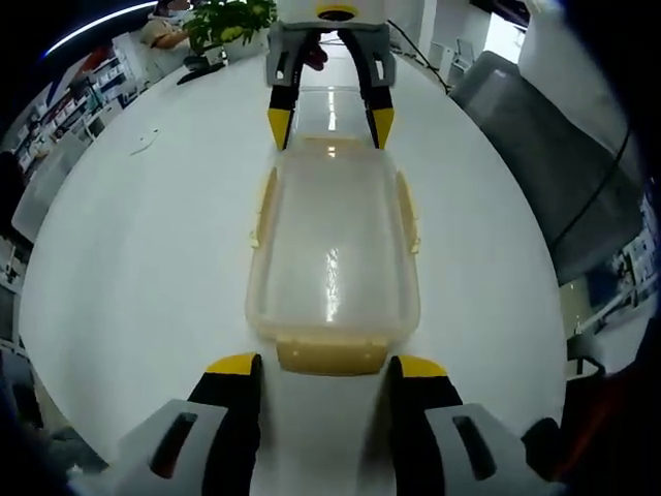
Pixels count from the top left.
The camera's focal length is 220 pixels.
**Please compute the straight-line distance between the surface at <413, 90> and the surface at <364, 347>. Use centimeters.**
45.6

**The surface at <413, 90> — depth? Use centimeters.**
31.5

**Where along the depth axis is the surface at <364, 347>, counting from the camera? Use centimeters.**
11.1

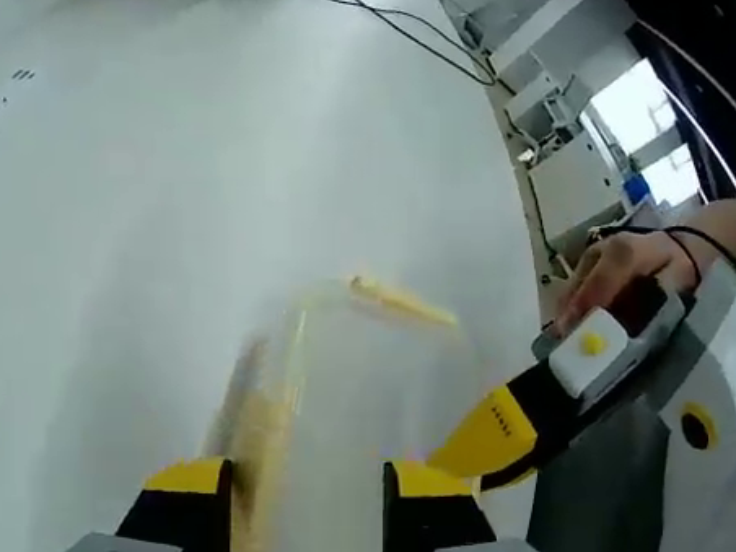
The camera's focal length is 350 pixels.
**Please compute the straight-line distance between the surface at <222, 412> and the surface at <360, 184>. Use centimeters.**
21.0

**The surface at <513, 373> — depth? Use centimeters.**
31.6

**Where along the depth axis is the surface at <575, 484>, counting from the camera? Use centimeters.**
28.8

